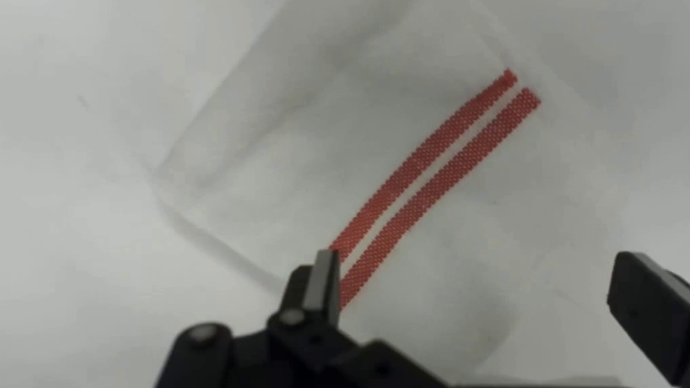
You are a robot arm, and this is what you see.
the spot at [641, 141] observed depth:
9.5 inches
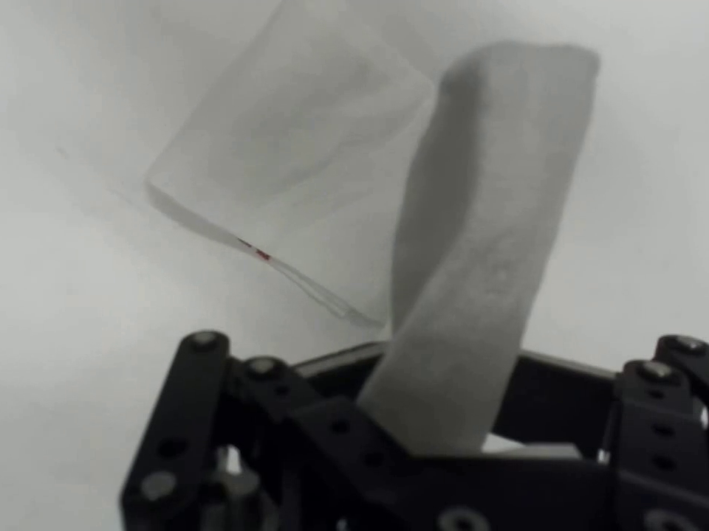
the spot at [439, 70] observed depth:
13.5 inches
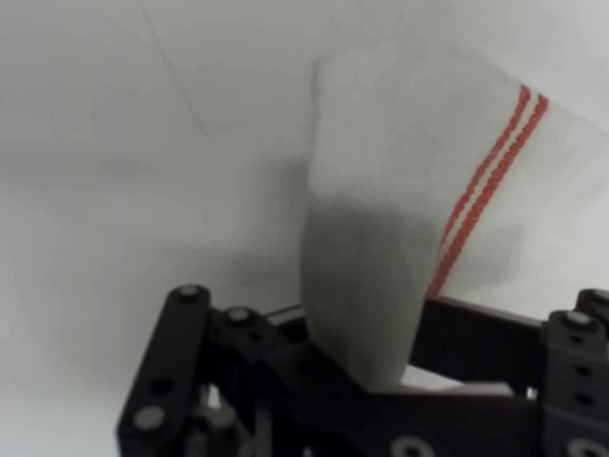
the spot at [113, 160] observed depth:
6.5 inches
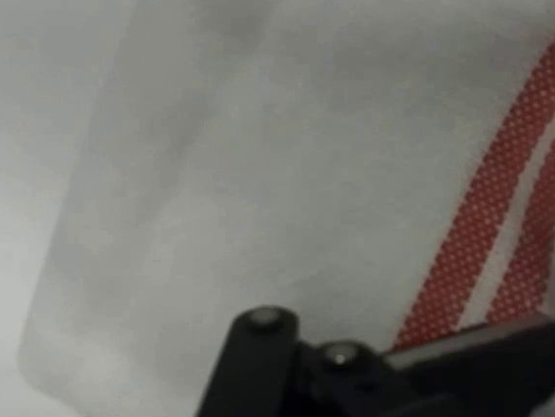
the spot at [434, 91] observed depth:
6.8 inches
